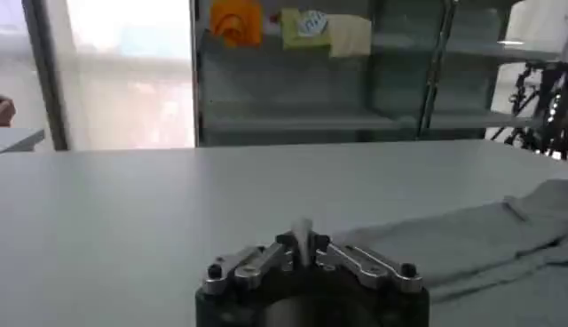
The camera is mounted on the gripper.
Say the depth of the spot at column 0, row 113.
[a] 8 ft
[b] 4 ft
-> b
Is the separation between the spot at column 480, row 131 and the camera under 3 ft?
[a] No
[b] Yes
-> a
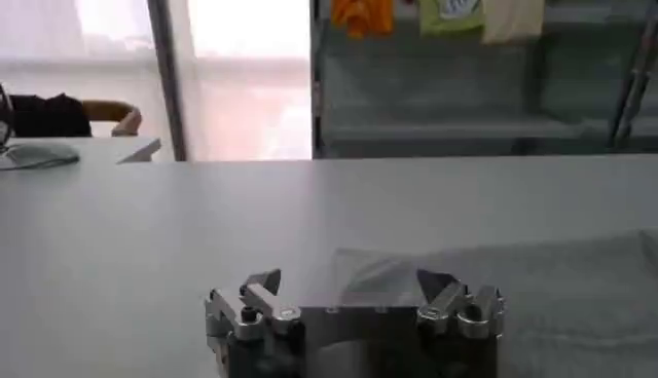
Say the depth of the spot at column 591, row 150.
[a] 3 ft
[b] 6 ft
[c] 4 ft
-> c
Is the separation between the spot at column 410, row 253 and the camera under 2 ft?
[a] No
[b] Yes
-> b
